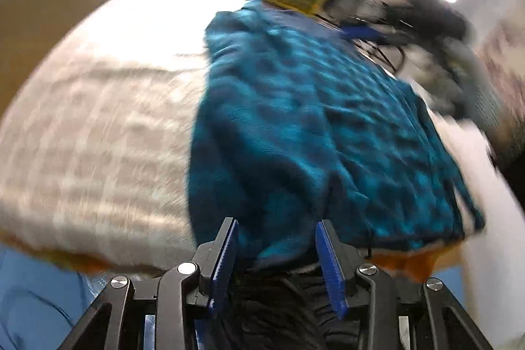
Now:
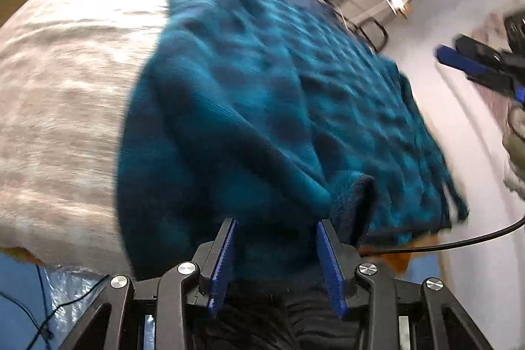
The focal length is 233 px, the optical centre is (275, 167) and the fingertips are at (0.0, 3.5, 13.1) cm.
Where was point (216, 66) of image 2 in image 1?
[256, 106]
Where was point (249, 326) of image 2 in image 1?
[280, 322]
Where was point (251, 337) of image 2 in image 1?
[283, 331]
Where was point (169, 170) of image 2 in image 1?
[226, 189]
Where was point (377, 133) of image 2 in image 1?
[392, 154]
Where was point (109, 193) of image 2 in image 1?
[182, 207]
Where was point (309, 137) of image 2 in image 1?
[334, 164]
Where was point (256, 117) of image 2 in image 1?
[293, 150]
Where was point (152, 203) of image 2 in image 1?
[215, 213]
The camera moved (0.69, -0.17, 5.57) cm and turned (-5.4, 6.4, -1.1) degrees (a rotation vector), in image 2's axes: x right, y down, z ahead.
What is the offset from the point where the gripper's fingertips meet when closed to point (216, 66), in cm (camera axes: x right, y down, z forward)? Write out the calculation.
Same point in image 1: (256, 106)
Lens distortion: too large to triangulate
Estimated depth ≈ 18.5 cm
Right of the camera ≈ -5.1 cm
Down from the camera ≈ -8.8 cm
Offset = (right, down, depth) - fingertips = (-5.1, -8.8, 18.5) - (0.0, 3.5, 13.1) = (-5.1, -12.3, 5.4) cm
Between the fingers? no
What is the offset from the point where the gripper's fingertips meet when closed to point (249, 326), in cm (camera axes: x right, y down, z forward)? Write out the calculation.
Same point in image 1: (280, 322)
Lens distortion: significant, but it mostly cancels in the depth
With the camera's turn undone = (280, 322) rotated by (5.4, -6.4, 1.1) degrees = (252, 293)
Parallax in y = 293 - 326 = -33 px
Pixels from centre = 293 - 167 = 126 px
Depth = (focal length · move down - pixels from centre · move ahead) / parallax = (233 · (-0.17) - 126 · 5.57) / (-33) = (-39.61 - 701.82) / (-33) = -741.43 / (-33) = 22.5 cm
Right of the camera ≈ -3.1 cm
Down from the camera ≈ 18.7 cm
Offset = (right, down, depth) - fingertips = (-3.1, 18.7, 22.5) - (0.0, 3.5, 13.1) = (-3.1, 15.2, 9.4) cm
Between the fingers? no
